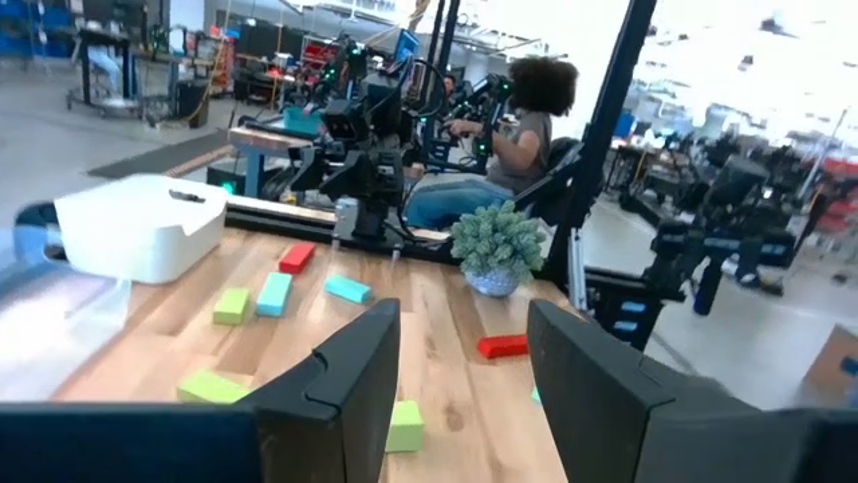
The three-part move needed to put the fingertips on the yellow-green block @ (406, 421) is three centimetres to the left, twenty centimetres down and nineteen centimetres forward.
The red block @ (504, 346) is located forty-five centimetres from the end effector's fingertips.
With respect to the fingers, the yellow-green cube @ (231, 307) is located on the left.
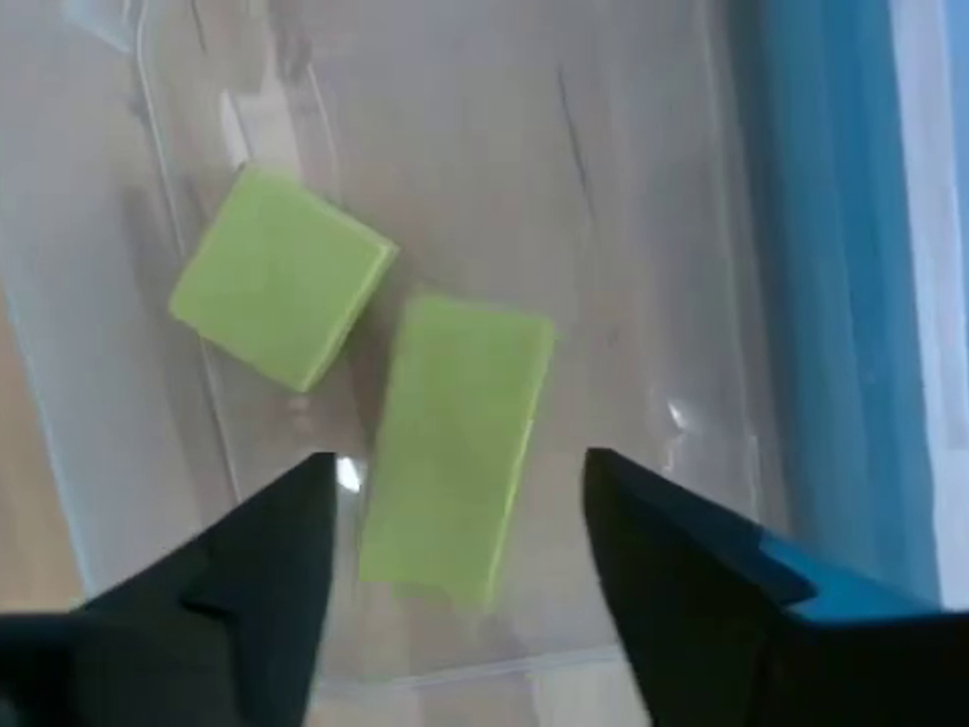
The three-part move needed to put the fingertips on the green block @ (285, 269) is three centimetres to the left, three centimetres up and two centimetres forward.
